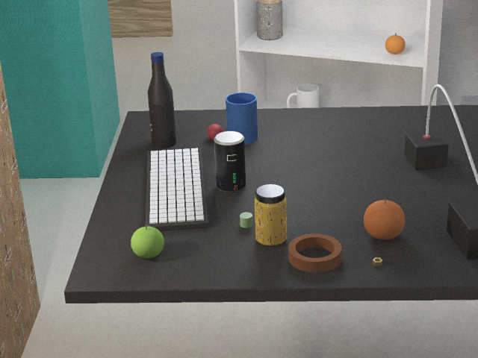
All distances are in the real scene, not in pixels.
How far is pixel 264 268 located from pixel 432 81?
1429 millimetres

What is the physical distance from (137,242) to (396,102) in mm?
1634

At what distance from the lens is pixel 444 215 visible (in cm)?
192.9

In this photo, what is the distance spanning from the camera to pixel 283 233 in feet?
6.03

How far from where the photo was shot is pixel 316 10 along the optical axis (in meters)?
3.15

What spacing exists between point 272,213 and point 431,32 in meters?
1.27

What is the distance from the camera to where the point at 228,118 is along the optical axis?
2250 mm

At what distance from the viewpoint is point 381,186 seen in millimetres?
2051

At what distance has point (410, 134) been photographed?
7.029 ft

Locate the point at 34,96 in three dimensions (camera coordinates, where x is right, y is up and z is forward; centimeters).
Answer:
(-74.2, 30.0, 338.2)

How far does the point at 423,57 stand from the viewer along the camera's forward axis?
114.33 inches

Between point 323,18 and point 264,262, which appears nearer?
point 264,262

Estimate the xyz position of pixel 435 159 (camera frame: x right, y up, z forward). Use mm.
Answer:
(445, 45, 2105)

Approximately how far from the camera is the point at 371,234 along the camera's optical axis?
1837mm

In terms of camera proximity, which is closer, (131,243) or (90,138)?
(131,243)

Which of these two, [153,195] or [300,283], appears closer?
[300,283]

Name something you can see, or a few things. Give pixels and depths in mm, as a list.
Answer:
- can (230, 161): 2009 mm
- keyboard (175, 190): 2038 mm

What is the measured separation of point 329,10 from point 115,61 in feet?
5.83
